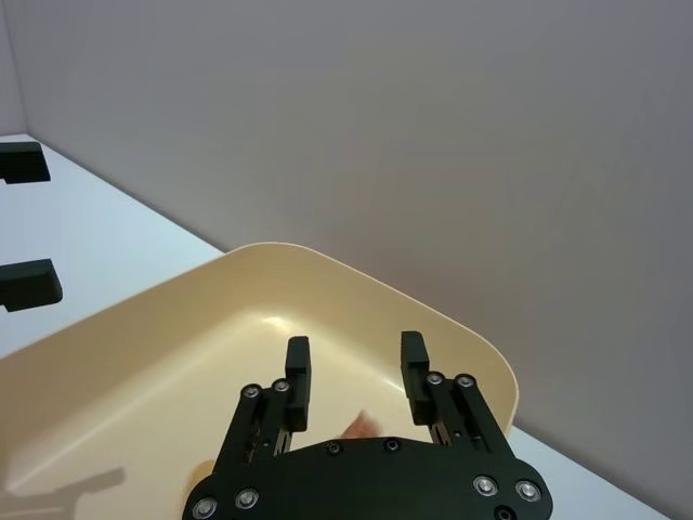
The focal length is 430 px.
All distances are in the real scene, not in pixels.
| spatial distance the spot at 400,239 to the spot at 374,355 | 0.102 metres |
| the spot at 586,26 depth | 0.240 metres |
| the spot at 295,319 depth value | 0.392 metres |
| the spot at 183,218 z distance from camera | 0.496 metres |
| est. distance the spot at 586,26 to the spot at 183,218 | 0.425 metres |
| the spot at 134,85 observed depth | 0.454 metres |
| lens-to-spot at 110,308 distance | 0.273 metres |
